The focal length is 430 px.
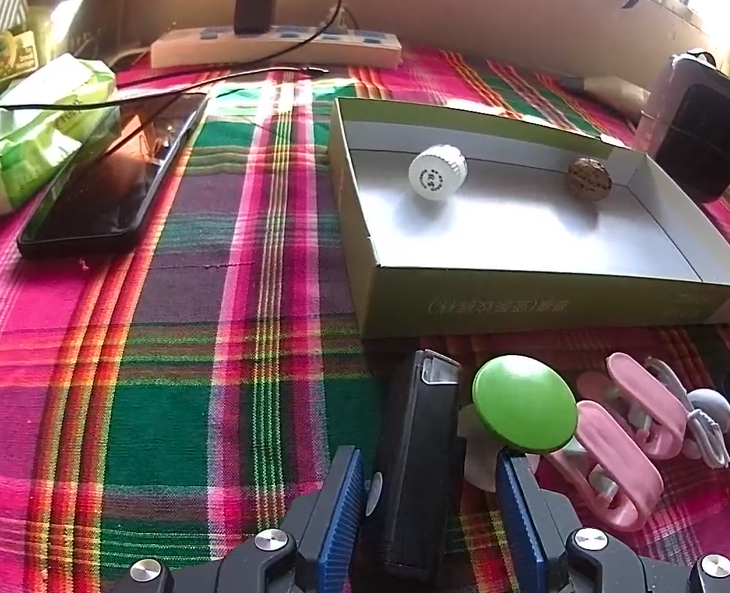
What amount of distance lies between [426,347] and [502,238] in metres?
0.09

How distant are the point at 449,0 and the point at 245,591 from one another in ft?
2.05

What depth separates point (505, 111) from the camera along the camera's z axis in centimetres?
36.3

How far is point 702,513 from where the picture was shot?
0.383 feet

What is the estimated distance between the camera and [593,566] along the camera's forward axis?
0.194ft

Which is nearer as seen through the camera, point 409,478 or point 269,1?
point 409,478

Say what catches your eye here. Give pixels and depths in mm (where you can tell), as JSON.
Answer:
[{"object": "wipes pack", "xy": [21, 143]}, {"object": "phone", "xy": [110, 181], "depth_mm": 196}]

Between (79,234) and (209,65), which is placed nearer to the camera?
(79,234)

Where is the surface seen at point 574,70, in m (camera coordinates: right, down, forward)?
(0.299, -0.358, 0.535)

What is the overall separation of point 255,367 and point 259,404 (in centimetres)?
1.5

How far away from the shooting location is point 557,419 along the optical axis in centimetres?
10.8

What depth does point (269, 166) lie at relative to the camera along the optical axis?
0.23 meters

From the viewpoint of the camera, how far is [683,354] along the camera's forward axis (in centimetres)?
17.7

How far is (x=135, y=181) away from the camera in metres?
0.20

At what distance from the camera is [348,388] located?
0.14 m

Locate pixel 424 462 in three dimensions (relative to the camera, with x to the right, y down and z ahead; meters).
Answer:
(0.014, 0.042, 0.102)

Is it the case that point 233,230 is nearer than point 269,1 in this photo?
Yes

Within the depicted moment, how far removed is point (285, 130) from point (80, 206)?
5.40 inches
